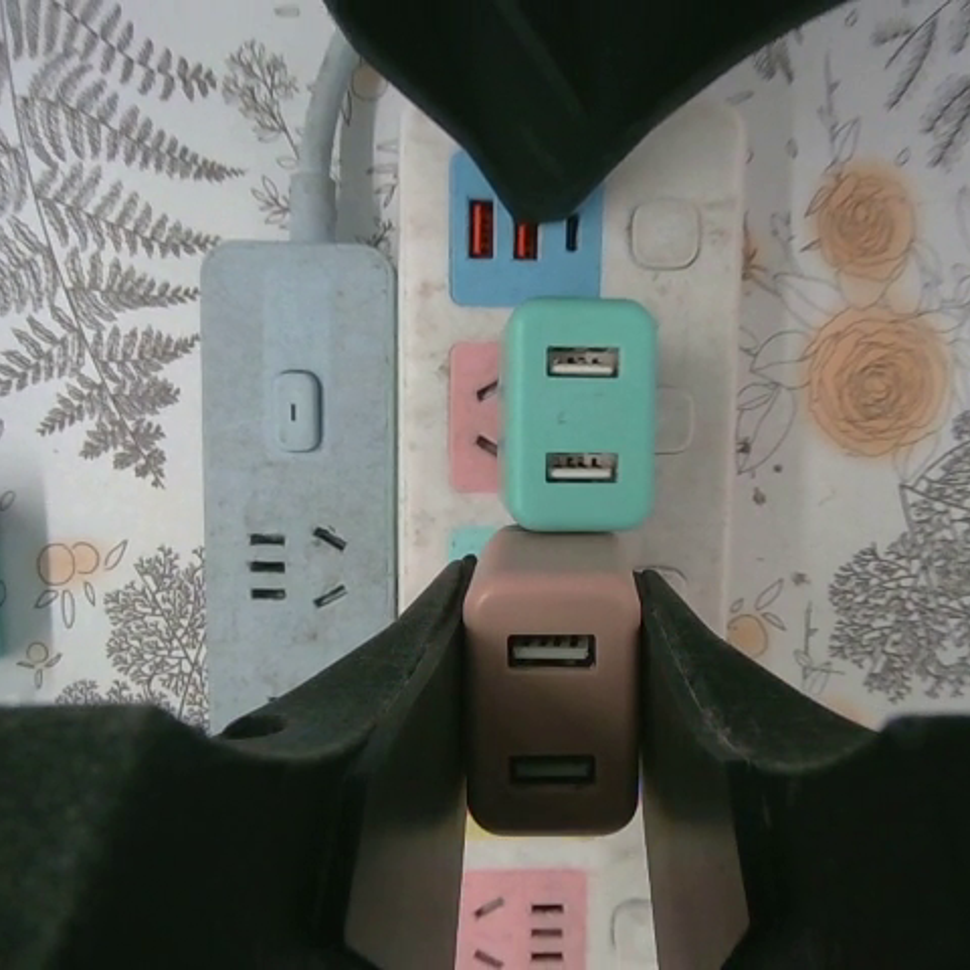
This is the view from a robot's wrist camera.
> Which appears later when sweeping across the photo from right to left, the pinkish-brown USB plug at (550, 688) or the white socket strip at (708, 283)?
the pinkish-brown USB plug
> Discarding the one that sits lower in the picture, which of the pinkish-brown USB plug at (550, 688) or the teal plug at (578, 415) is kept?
the teal plug
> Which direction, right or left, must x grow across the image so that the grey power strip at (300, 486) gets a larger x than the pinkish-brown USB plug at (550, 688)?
left
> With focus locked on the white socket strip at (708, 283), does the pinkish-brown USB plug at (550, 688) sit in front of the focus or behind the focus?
in front of the focus
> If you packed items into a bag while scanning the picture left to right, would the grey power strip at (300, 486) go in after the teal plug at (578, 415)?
no
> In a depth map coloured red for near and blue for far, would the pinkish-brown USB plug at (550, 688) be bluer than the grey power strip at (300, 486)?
no
